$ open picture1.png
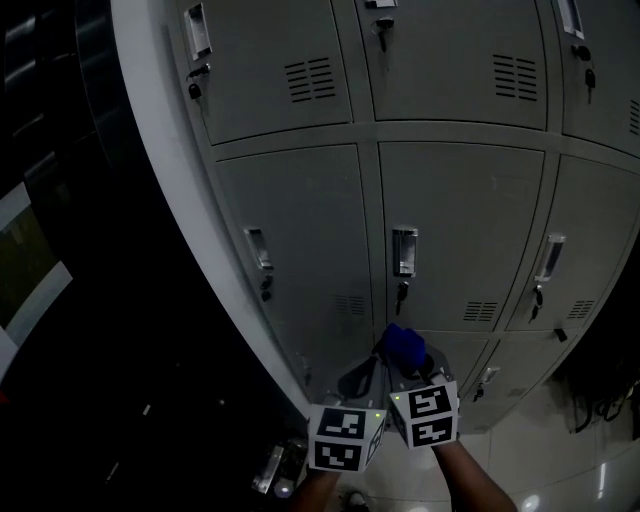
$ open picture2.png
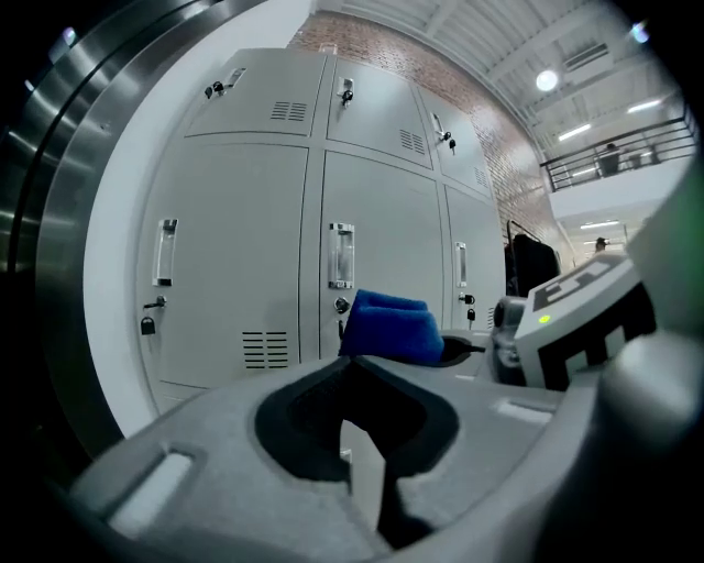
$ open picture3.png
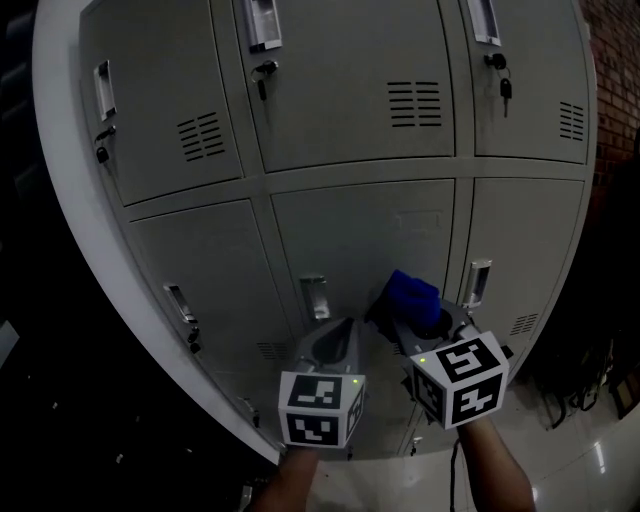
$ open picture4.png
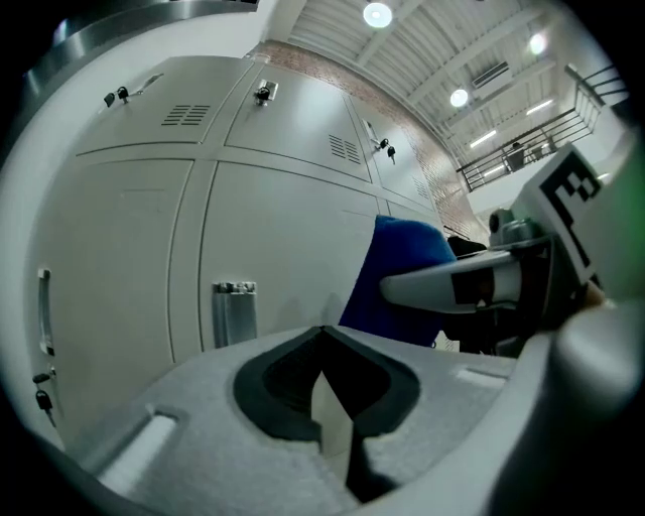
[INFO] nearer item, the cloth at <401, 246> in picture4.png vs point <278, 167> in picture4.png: the cloth at <401, 246> in picture4.png
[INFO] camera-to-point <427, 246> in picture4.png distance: 0.111 meters
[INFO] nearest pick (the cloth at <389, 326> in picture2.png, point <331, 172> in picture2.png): the cloth at <389, 326> in picture2.png
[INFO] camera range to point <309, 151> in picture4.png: 0.225 meters
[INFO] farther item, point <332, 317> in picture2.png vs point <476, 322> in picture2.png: point <476, 322> in picture2.png
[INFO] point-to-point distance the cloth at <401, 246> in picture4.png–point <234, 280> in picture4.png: 0.157 meters
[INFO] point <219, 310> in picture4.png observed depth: 0.125 meters
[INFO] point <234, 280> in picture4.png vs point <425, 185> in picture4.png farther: point <425, 185> in picture4.png
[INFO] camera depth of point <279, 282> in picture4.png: 0.159 meters
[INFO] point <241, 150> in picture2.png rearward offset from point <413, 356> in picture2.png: 0.103 meters
